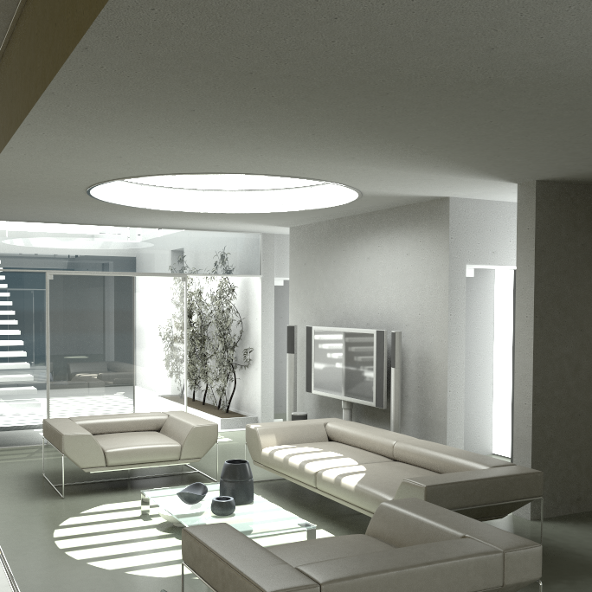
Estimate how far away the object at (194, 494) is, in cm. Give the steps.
Endpoints: (182, 501), (205, 485)
Real size ≈ 21.2 cm
Apparent size = √((205 − 182)² + (501 − 485)²) = 28 px
Focal length ≈ 770 px
Distance = focal length × real size ÷ apparent size = 770 × 21.2 ÷ 28 = 583.0 cm
